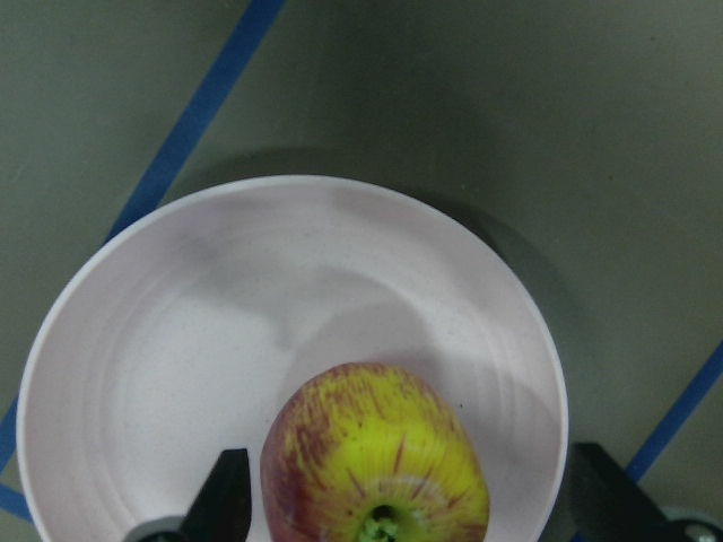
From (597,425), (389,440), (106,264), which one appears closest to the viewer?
(389,440)

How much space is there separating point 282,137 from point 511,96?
0.088 meters

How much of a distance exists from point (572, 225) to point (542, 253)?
16mm

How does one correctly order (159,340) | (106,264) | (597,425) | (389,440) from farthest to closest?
(597,425)
(159,340)
(106,264)
(389,440)

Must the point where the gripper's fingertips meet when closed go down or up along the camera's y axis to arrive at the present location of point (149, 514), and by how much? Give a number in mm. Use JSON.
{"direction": "down", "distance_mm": 41}

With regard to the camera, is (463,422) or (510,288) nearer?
(510,288)

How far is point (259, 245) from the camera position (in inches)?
7.72

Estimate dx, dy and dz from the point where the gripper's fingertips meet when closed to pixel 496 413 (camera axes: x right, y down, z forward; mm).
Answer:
(41, 0, 52)

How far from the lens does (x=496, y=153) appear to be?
203 mm

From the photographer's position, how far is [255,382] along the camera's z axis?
0.684ft

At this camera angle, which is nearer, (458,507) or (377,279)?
(458,507)

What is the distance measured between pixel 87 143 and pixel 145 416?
106 mm

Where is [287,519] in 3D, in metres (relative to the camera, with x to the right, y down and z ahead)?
(-0.023, 0.072, 0.150)

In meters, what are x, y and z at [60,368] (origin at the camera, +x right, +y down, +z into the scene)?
(-0.110, 0.035, 0.187)

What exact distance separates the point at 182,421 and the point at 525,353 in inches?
5.41

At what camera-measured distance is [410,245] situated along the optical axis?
0.194 m

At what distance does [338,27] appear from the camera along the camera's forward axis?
0.623ft

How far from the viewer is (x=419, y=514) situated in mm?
149

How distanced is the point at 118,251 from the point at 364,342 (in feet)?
0.315

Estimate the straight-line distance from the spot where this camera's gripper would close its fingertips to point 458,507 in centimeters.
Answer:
2.0

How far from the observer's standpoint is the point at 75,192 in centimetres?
19.3

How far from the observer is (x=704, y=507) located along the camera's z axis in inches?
9.58

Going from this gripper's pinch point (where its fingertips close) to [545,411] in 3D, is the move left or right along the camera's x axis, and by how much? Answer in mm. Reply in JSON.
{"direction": "right", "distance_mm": 57}

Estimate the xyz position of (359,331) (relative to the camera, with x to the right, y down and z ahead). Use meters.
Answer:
(-0.003, 0.025, 0.208)

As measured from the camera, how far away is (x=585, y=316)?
0.720 ft

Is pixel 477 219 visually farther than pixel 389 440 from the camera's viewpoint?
Yes

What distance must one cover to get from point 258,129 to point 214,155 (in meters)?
0.019
